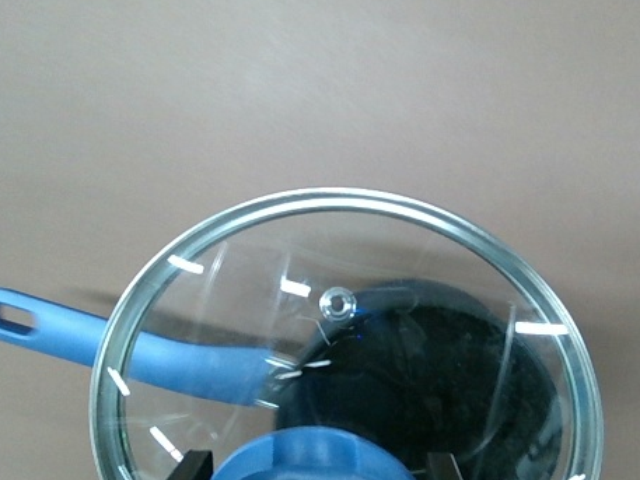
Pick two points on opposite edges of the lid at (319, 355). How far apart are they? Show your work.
Real size ≈ 16.2 cm
Opposite edges: (105, 333), (595, 384)
Size in the image = √((595 - 105)² + (384 - 333)²) = 493 px
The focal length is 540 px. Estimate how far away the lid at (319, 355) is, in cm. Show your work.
Depth = focal length × real size / size in the image = 540 × 16.2 / 493 = 17.7 cm
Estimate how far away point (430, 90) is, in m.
0.358
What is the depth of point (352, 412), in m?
0.194
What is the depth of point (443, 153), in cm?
36.6
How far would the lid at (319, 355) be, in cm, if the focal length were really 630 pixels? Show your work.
Depth = focal length × real size / size in the image = 630 × 16.2 / 493 = 20.7 cm
